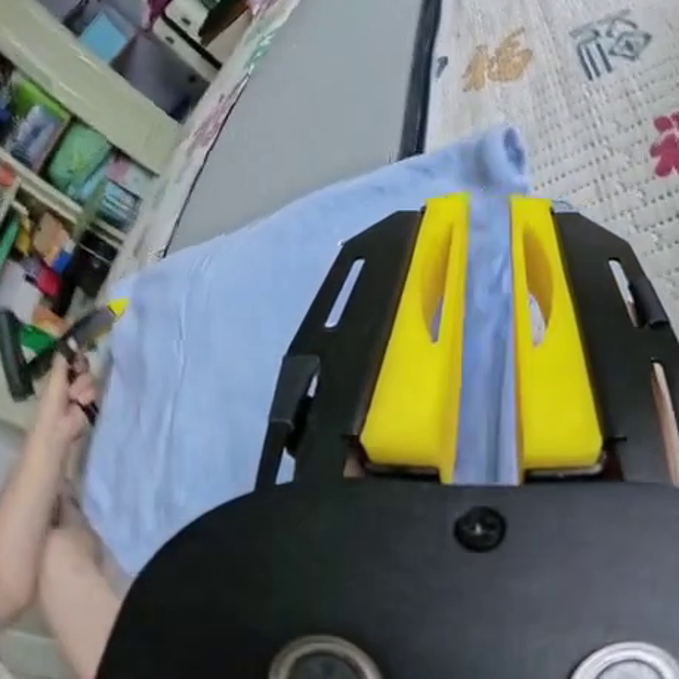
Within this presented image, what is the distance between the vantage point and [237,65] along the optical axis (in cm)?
108.5

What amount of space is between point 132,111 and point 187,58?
666 millimetres

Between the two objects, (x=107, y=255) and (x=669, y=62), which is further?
(x=107, y=255)

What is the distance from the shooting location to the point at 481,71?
32.3cm

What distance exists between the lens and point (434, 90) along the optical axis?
35.3 centimetres

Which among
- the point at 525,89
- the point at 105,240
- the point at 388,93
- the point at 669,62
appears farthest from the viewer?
the point at 105,240

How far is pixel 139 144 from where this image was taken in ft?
8.603

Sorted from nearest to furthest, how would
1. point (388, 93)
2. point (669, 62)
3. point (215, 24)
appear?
point (669, 62)
point (388, 93)
point (215, 24)

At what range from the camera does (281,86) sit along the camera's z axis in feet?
2.055

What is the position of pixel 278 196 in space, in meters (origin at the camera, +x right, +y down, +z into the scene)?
(-0.074, -0.156, 0.466)

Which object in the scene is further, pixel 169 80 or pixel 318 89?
pixel 169 80

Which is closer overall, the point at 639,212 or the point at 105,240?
the point at 639,212

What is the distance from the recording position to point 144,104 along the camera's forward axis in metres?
2.621

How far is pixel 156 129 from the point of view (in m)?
2.707

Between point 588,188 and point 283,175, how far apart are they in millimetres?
357

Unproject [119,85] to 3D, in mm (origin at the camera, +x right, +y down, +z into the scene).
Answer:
(-1669, -1552, 2455)

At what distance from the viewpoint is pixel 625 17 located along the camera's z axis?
0.724ft

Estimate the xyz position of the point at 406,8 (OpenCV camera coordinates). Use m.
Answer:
(0.063, -0.439, 0.444)

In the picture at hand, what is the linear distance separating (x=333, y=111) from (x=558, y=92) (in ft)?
0.914

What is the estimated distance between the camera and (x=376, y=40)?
46.0 centimetres

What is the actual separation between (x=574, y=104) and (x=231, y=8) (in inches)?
90.26

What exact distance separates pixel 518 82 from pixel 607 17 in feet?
0.354

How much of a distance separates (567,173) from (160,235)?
790mm
